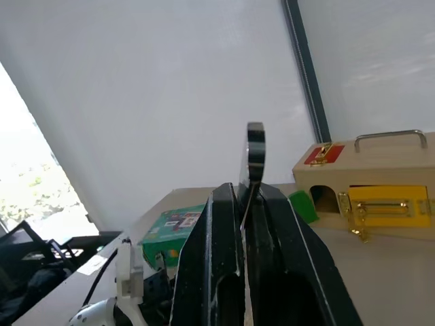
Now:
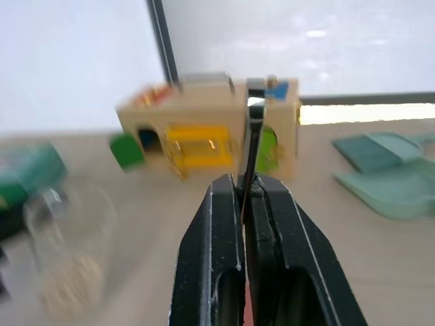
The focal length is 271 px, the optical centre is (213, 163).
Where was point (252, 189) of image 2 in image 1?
on the gripper
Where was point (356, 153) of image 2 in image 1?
out of view
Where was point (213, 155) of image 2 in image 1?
[404, 216]
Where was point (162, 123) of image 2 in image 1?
[338, 179]
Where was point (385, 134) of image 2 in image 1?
out of view
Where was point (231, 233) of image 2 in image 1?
on the gripper
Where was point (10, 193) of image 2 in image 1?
hidden
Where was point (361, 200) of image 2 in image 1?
out of view
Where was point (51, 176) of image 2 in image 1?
hidden
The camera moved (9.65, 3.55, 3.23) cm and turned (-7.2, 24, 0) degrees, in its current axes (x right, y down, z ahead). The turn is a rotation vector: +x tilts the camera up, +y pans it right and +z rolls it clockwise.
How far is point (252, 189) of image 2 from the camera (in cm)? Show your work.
Match in image 1: it moves with the camera, so can't triangulate
Estimated depth ≈ 7.6 cm
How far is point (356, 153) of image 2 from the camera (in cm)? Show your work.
Match in image 1: out of view, so can't triangulate
Estimated depth ≈ 47.7 cm
